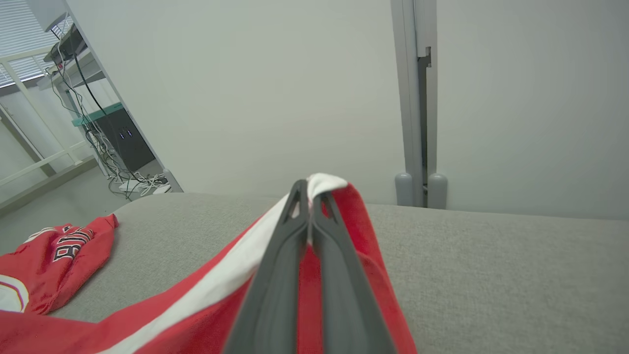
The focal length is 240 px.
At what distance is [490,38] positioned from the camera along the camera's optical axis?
1.195 feet

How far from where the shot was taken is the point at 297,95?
56.3 centimetres

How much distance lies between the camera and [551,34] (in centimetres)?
32.8

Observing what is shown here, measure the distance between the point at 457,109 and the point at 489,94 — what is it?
52 millimetres

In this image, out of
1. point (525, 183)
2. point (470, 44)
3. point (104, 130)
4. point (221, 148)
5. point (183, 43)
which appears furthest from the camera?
point (104, 130)

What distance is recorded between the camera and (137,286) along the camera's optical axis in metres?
0.284

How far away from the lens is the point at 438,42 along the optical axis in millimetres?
398

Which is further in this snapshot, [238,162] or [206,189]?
[206,189]

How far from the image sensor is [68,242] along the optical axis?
0.338 meters

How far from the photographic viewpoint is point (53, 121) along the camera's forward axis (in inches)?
71.59

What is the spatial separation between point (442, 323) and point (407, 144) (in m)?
0.402

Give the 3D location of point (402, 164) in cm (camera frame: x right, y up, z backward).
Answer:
(20.5, 2.1, -54.9)

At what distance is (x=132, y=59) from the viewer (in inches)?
28.57

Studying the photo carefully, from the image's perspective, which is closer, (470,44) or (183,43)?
(470,44)

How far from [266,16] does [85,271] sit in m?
0.540

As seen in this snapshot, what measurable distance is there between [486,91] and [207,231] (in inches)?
20.13

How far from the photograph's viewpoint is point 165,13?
1.941 feet

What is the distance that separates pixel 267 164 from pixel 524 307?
0.654 meters

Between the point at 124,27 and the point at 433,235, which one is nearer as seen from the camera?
the point at 433,235

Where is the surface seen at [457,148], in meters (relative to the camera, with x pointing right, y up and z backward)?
(0.290, 0.052, -0.477)

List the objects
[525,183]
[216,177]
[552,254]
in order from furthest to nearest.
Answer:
[216,177] → [525,183] → [552,254]

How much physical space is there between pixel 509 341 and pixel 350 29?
0.486 metres

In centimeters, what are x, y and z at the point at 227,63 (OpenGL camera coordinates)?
(-21.3, 27.6, -59.6)
